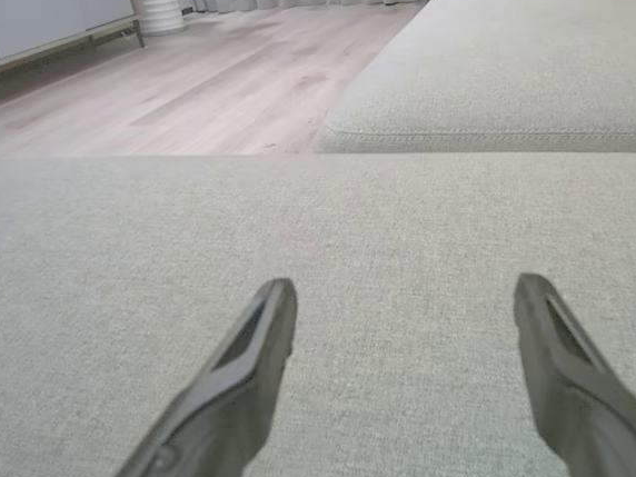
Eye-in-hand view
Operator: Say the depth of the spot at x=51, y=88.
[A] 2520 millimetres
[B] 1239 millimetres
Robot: [A] 2520 millimetres
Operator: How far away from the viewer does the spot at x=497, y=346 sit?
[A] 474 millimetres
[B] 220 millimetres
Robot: [B] 220 millimetres
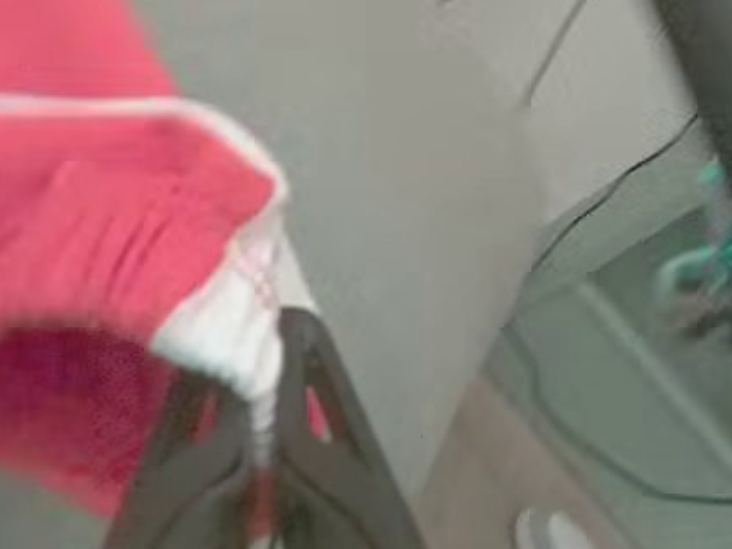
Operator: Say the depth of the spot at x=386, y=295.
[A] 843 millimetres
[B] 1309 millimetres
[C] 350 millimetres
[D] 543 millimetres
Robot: [C] 350 millimetres
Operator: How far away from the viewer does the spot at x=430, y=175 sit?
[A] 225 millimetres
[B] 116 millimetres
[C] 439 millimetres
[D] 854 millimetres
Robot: [C] 439 millimetres
